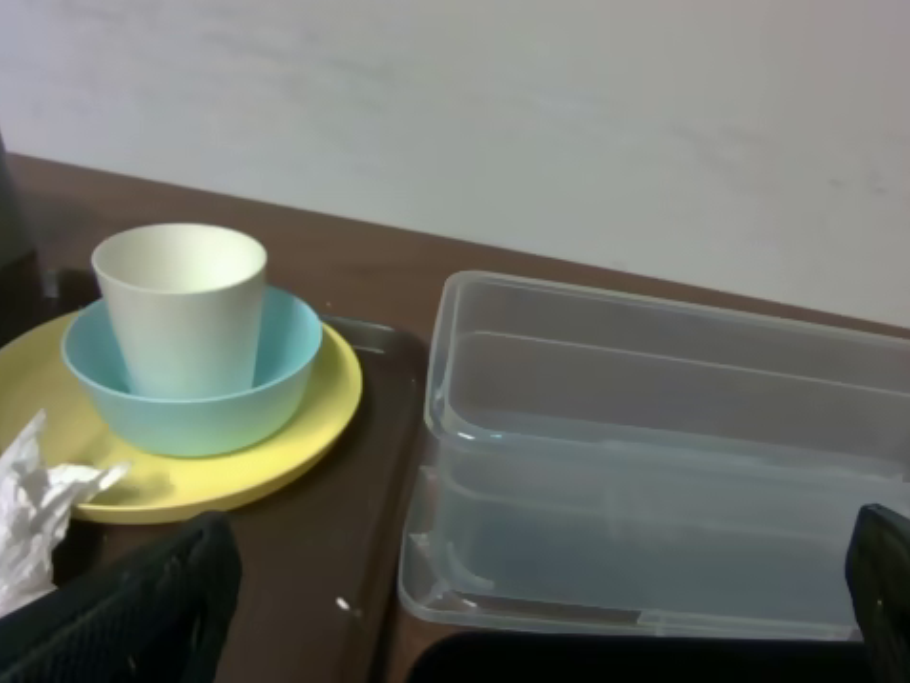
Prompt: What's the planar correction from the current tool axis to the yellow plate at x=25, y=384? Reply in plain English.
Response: Move the gripper 257 mm to the left and 80 mm down.

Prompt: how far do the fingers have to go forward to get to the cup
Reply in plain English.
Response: The cup is 228 mm ahead.

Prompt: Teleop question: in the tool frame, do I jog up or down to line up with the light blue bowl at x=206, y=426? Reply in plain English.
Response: Move the gripper down.

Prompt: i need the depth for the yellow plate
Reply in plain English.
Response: 311 mm, roughly.

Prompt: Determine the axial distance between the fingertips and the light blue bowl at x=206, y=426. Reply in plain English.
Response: Around 174 mm forward.

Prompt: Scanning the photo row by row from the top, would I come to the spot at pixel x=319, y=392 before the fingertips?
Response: Yes.

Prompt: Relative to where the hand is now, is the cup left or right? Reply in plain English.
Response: Left, no doubt.

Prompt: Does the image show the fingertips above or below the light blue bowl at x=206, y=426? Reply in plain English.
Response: In the image, the fingertips are below the light blue bowl at x=206, y=426.

